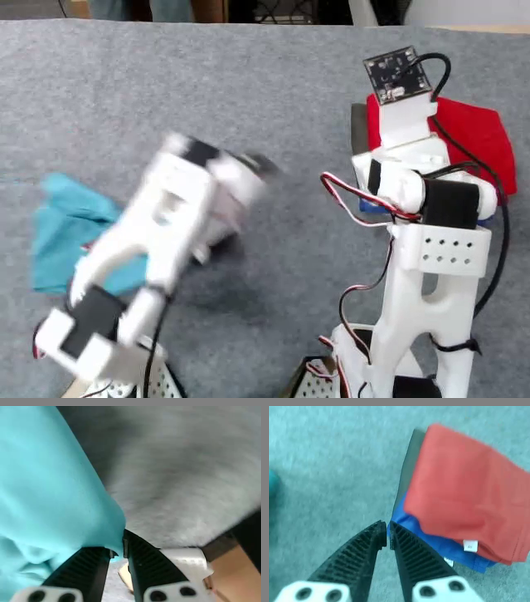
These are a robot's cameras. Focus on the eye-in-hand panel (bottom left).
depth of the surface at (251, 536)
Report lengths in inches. ~8 in
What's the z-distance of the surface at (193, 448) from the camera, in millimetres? ~158 mm
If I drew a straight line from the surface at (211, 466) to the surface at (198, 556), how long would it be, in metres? ~0.12 m
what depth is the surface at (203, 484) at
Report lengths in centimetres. ~18 cm
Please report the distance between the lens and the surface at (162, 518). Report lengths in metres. ~0.21 m
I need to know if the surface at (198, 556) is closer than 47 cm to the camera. yes
